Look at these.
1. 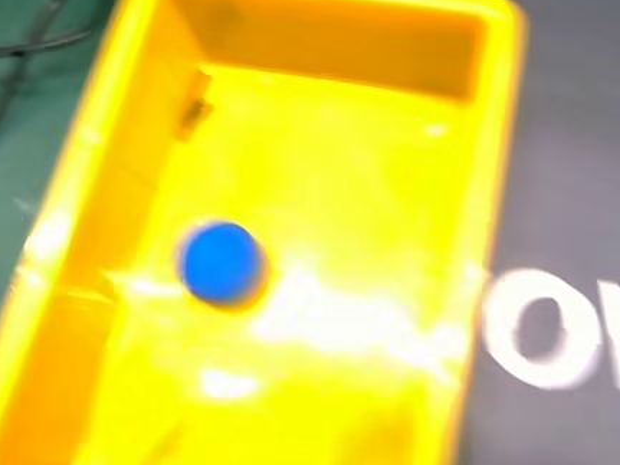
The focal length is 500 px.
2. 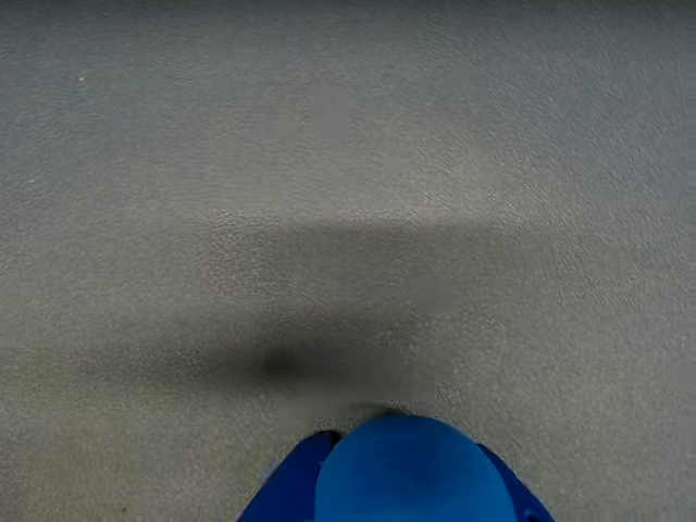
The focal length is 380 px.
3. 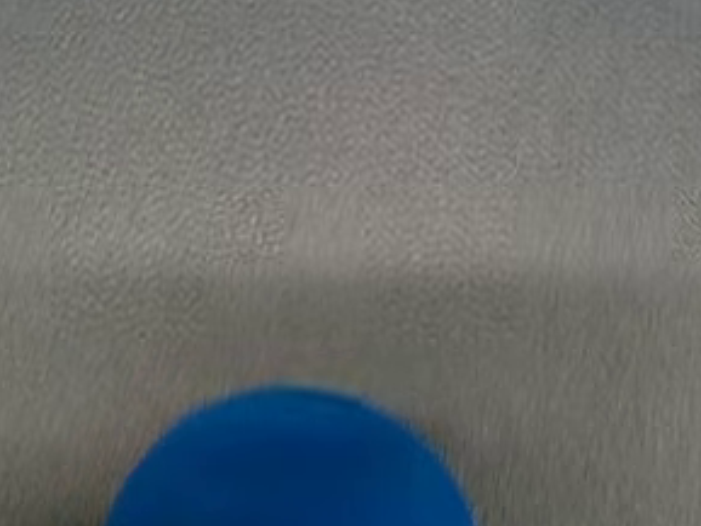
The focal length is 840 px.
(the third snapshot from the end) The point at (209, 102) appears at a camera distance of 228 millimeters.
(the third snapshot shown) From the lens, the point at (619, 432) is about 131 millimeters away.
